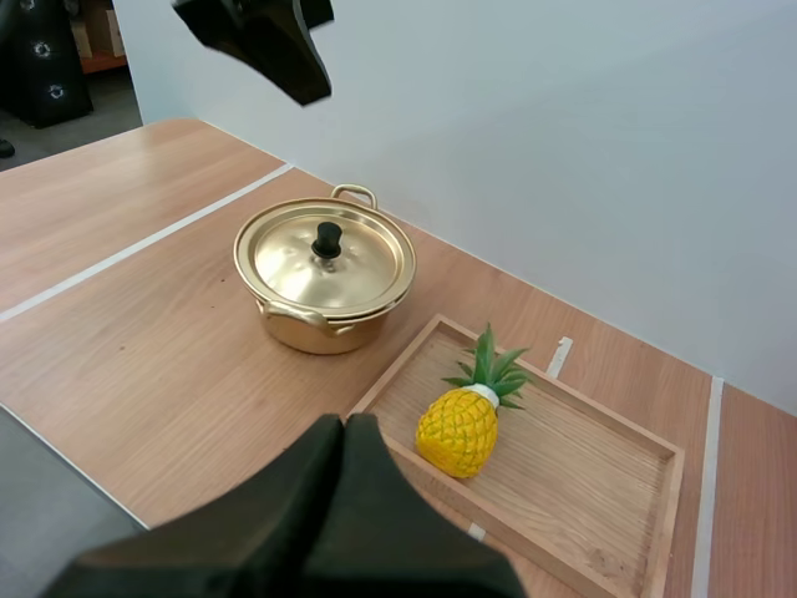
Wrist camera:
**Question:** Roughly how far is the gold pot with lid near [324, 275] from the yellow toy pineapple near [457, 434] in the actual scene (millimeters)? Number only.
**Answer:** 180

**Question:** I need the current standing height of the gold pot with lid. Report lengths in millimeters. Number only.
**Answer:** 101

